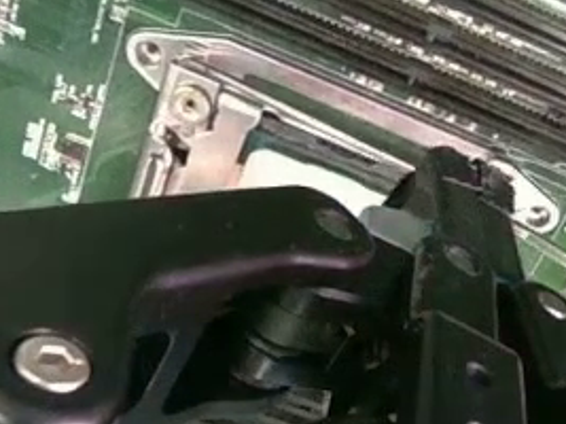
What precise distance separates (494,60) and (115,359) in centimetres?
12.2

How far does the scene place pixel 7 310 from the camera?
0.076 meters

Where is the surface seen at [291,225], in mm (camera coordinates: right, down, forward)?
(1, 2, 106)

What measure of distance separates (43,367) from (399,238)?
0.066 m

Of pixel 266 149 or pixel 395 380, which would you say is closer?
pixel 395 380

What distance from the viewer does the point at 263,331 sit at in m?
0.105

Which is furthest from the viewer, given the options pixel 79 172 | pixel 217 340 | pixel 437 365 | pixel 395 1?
pixel 79 172

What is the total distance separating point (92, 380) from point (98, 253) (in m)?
0.018

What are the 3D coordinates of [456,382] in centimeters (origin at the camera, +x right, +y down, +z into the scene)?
(1.8, 1.8, 8.6)

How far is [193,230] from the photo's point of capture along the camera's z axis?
9.7 centimetres

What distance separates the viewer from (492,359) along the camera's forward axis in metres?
0.092

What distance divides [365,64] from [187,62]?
0.124ft

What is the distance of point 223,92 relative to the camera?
0.183 metres

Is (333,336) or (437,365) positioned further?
(333,336)

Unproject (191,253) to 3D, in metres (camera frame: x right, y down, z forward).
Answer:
(-0.010, 0.005, 0.093)

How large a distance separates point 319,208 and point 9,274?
44 millimetres

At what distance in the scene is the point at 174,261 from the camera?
3.58 inches

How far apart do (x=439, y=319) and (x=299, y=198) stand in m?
0.027

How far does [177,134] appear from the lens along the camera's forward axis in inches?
7.57

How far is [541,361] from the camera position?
10.5cm

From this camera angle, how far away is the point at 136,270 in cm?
8.7

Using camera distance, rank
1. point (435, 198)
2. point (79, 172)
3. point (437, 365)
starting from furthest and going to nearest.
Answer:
point (79, 172) → point (435, 198) → point (437, 365)

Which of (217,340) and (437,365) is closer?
(437,365)
